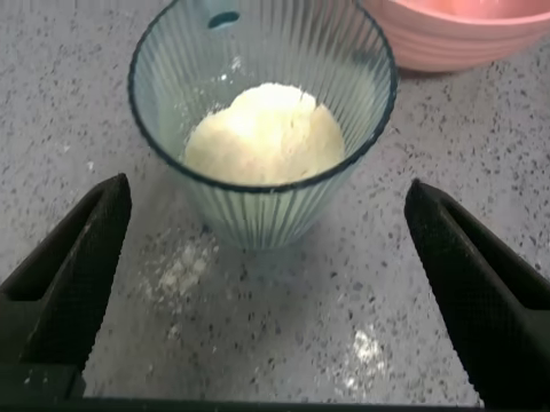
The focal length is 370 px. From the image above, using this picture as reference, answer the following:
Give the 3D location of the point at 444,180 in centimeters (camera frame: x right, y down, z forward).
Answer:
(9.7, -1.5, 22.5)

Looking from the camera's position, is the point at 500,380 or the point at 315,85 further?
the point at 315,85

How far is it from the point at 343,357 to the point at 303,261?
5.2cm

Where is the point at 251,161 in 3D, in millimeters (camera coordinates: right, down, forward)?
(-11, -20, 167)

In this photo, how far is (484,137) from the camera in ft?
0.774

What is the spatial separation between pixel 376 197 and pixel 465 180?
0.174 ft

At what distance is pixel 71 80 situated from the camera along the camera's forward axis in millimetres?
240

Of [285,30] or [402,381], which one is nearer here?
[285,30]

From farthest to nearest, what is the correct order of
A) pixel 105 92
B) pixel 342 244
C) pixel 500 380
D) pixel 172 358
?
1. pixel 105 92
2. pixel 342 244
3. pixel 172 358
4. pixel 500 380

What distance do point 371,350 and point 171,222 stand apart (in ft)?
0.415

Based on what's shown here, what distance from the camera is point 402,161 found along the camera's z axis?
0.749 feet

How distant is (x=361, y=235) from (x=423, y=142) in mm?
72

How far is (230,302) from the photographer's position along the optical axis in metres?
0.196

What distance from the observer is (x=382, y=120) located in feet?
0.370

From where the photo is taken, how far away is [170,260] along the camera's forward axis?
20.2cm

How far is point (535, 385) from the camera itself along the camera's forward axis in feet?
0.239

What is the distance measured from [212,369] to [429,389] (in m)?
0.106

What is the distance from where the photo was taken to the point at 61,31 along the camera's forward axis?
0.835ft

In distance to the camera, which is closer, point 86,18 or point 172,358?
point 172,358

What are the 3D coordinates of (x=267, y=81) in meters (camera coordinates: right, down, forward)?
(-0.004, -0.058, 0.173)

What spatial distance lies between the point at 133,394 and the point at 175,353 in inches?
1.11

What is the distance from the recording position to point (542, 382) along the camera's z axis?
7.1cm

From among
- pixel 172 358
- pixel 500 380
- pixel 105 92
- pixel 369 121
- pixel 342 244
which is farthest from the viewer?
pixel 105 92
